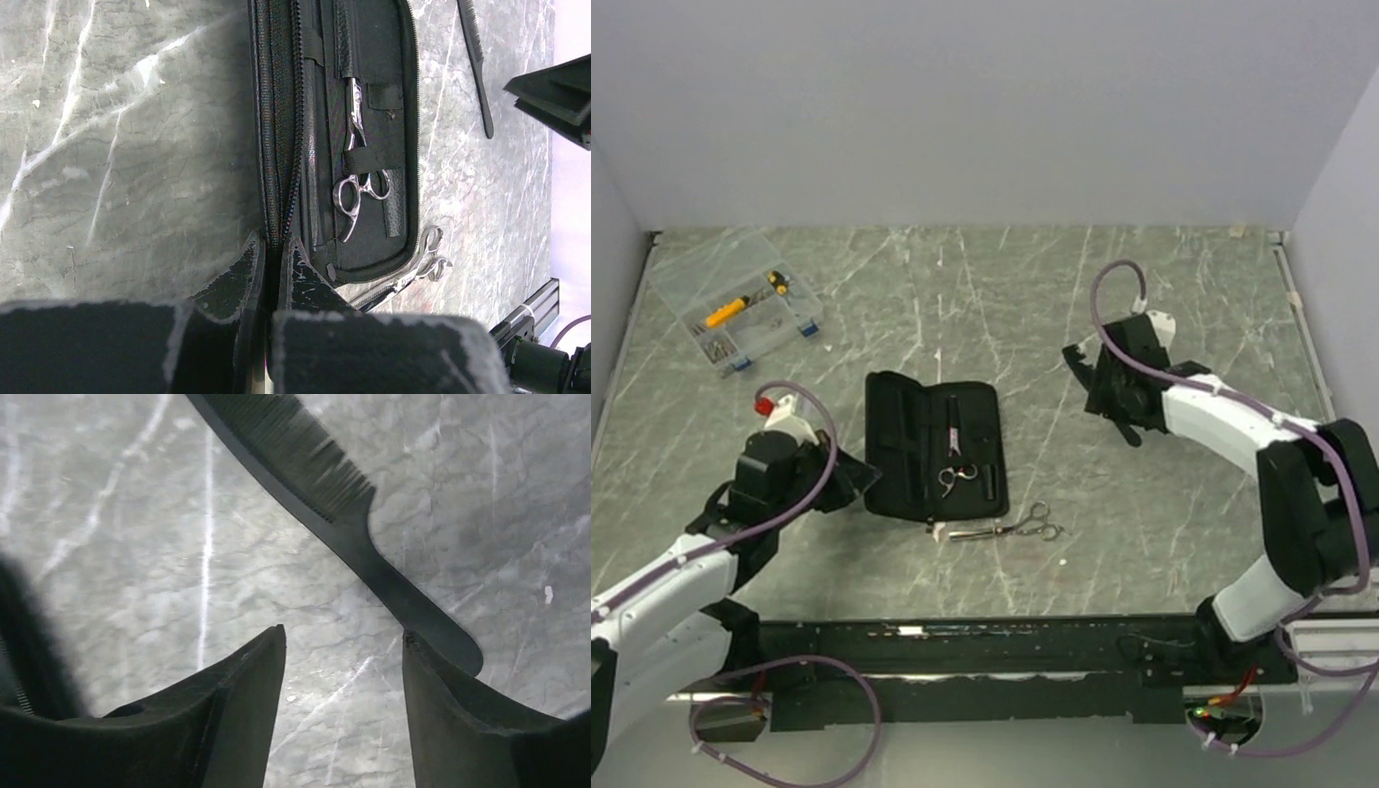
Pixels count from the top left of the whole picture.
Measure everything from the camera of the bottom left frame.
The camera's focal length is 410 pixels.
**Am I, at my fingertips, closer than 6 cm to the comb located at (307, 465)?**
No.

